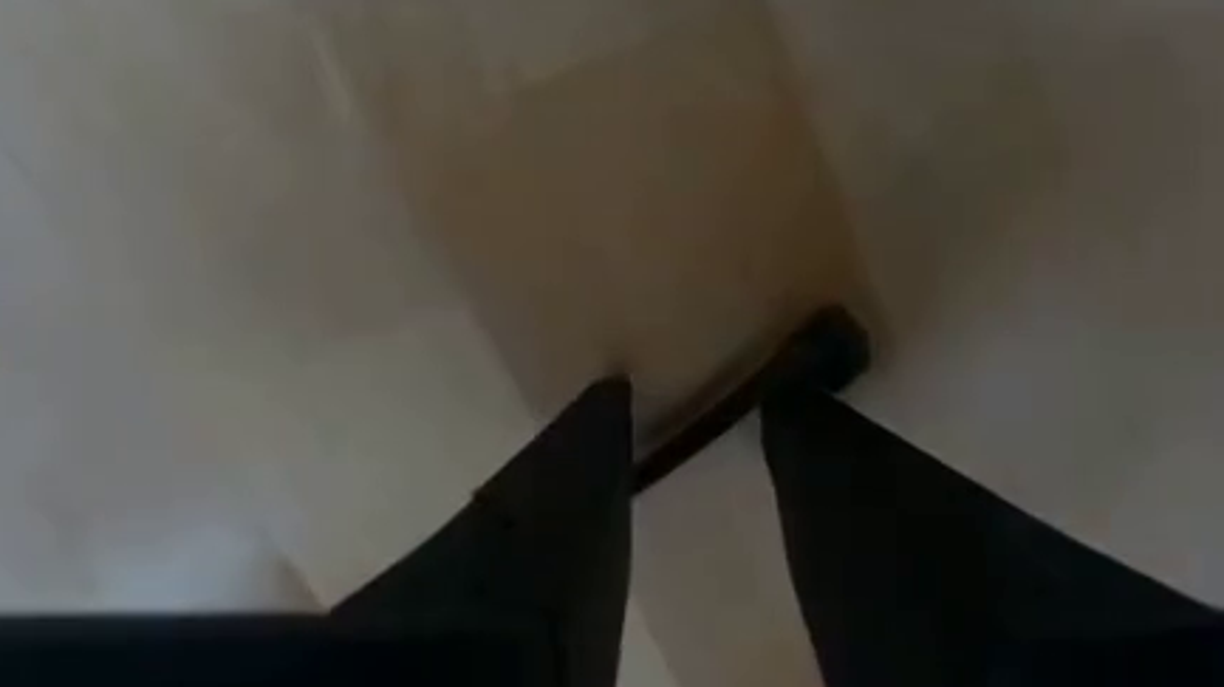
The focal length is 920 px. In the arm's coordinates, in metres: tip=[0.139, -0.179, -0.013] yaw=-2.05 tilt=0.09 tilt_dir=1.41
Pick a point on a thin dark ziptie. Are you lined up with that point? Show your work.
Thin dark ziptie: at (744, 383)
Where the gripper would land: (715, 416)
Gap right in the image ≈ 0.003 m
Gap up in the image ≈ 0.005 m
Image right, in the arm's axes = (cos(yaw), sin(yaw)) = (cos(-2.05), sin(-2.05)) = (-0.461, -0.887)
Image up, in the arm's axes = (-sin(yaw), cos(yaw)) = (0.887, -0.461)
Move = gap right × image right + gap up × image up = 0.003 × (-0.461, -0.887) + 0.005 × (0.887, -0.461) = (0.003, -0.005) m
Goal = tip + move = (0.139, -0.179) + (0.003, -0.005) = (0.142, -0.184) m
Distance to move = √(0.003² + (-0.005)²) = 0.006 m
Lined up (within 0.02 m)? 0.006 < 0.02, so yes
